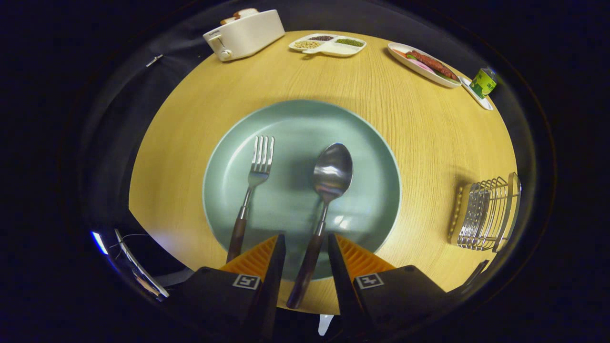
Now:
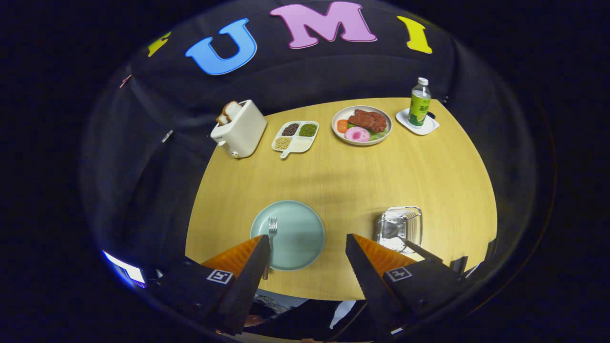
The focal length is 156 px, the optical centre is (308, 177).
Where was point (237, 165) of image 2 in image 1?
[224, 68]
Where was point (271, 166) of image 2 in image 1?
[281, 63]
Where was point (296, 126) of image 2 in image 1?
[330, 37]
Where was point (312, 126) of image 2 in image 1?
[355, 41]
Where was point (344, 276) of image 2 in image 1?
hidden
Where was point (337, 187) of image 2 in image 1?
[406, 112]
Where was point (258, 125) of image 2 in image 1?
[275, 28]
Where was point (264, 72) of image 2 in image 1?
out of view
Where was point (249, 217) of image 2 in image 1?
[214, 140]
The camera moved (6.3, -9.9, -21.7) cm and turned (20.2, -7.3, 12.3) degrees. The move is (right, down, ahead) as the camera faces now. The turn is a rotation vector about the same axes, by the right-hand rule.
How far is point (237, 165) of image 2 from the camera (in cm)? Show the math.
Same point in image 1: (224, 68)
Lens distortion: too large to triangulate
Depth ~ 58.4 cm
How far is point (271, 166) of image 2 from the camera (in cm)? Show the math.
Same point in image 1: (281, 63)
Lens distortion: too large to triangulate
Depth ~ 51.6 cm
